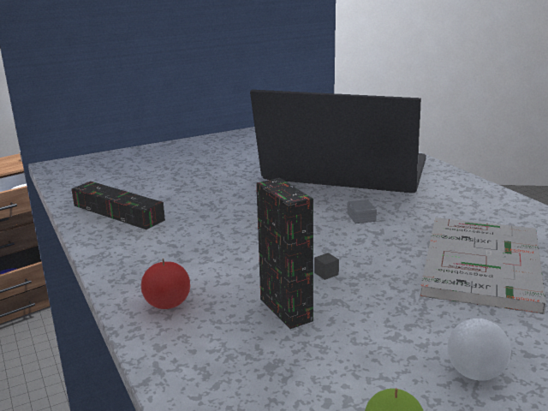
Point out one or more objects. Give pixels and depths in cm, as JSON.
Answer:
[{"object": "block", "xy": [361, 211], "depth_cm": 110.9}, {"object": "box", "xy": [119, 205], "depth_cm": 113.3}]

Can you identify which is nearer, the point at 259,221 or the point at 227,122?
the point at 259,221

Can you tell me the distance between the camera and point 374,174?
124.0 cm

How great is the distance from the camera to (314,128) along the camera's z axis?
3.987 ft

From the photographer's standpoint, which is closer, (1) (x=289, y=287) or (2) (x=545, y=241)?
(1) (x=289, y=287)

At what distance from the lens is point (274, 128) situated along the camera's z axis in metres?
1.244

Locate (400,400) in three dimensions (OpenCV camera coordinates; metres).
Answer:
(0.124, 0.191, 0.612)

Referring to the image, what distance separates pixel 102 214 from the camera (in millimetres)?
1174

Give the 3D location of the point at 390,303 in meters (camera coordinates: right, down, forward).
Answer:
(0.163, 0.137, 0.874)

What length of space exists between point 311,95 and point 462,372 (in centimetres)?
63.0

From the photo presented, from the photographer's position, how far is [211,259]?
1.004 meters

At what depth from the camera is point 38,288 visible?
2.532 m

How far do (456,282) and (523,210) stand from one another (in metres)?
0.350

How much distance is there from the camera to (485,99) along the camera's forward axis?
11.619 ft

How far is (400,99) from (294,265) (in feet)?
1.559

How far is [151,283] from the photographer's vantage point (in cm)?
84.3

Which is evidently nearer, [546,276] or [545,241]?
[546,276]

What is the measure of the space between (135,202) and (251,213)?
0.213m
